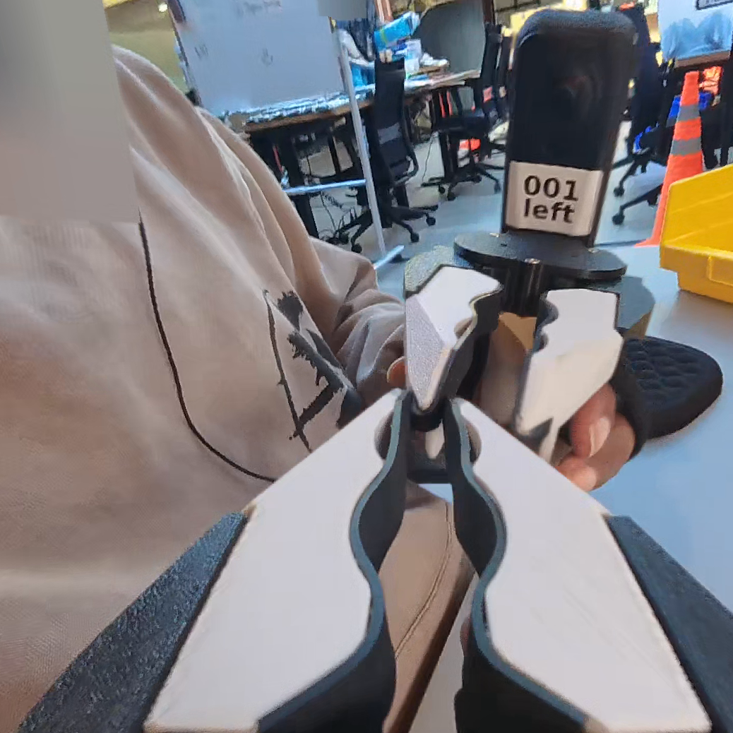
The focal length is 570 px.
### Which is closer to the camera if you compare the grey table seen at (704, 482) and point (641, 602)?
Pretty sure it's point (641, 602).

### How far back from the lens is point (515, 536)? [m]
Looks like 0.084m.

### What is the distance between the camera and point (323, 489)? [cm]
It's 9.9cm away.

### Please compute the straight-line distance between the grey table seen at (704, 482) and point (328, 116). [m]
approx 2.911m

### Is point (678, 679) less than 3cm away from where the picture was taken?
no

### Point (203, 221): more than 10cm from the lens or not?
yes

